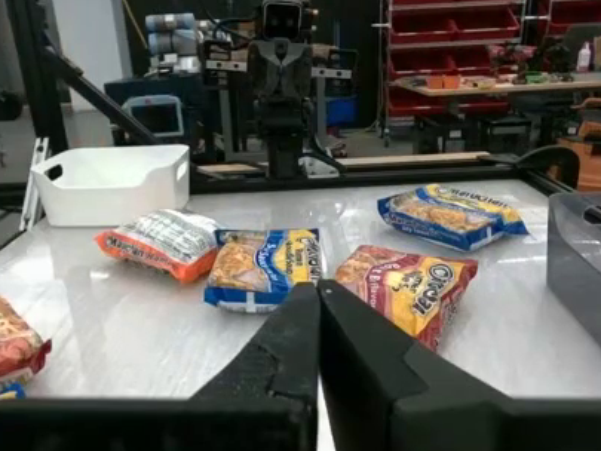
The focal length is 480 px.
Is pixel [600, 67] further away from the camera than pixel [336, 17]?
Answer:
no
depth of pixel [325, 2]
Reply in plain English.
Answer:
I'd say 13.8 ft.
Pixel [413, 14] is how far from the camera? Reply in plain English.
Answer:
Depth: 13.7 ft.
